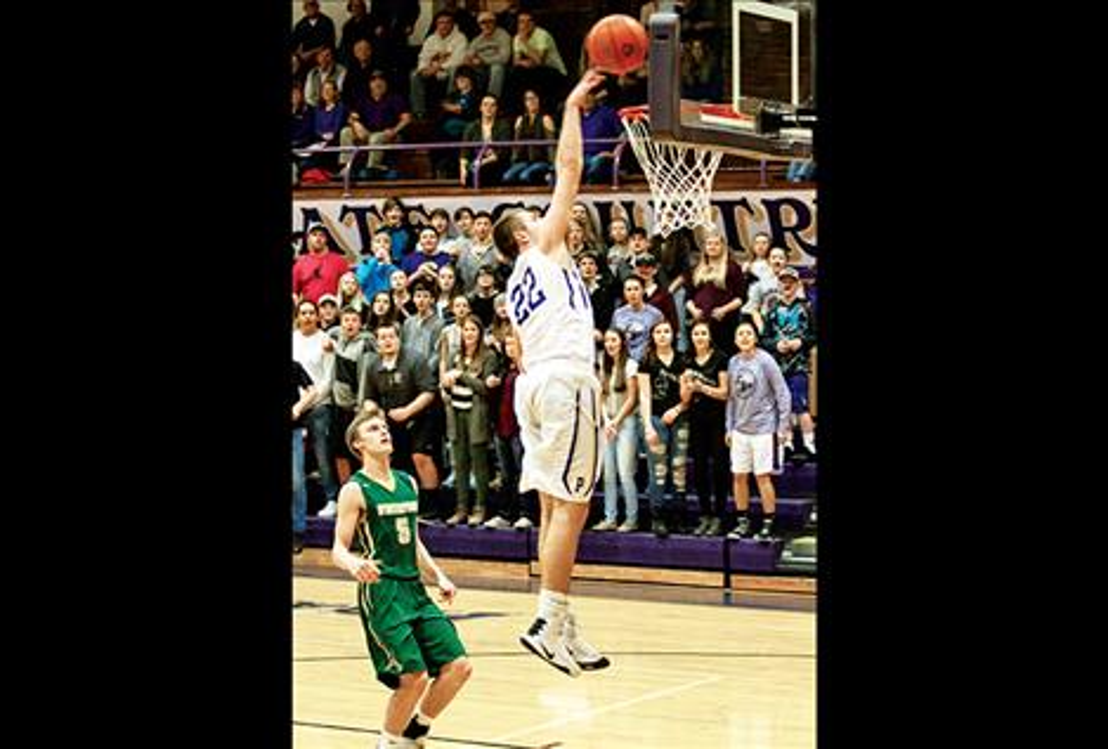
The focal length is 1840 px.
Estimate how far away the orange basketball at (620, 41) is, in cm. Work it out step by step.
Edge pixels: (584, 44), (648, 44)
Physical span ≈ 29.7 cm
Span in the image = 648 − 584 = 64 px
Distance from the camera = focal length × physical span ÷ span in the image = 1840 × 29.7 ÷ 64 = 853.9 cm
